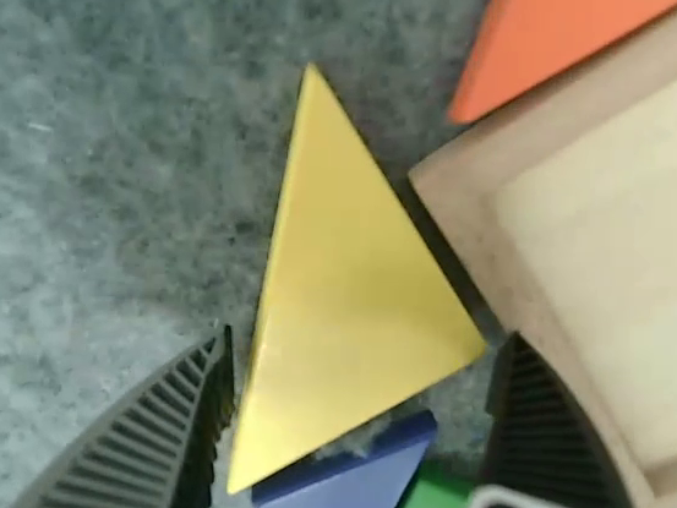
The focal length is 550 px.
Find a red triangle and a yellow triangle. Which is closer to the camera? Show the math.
Red triangle: pixel (547, 21), depth ≈ 9.5 cm
Yellow triangle: pixel (365, 324), depth ≈ 11.9 cm
Comparison: 9.5 < 11.9
Answer: red triangle
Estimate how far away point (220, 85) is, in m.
0.104
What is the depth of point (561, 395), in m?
0.098
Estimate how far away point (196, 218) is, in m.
0.115
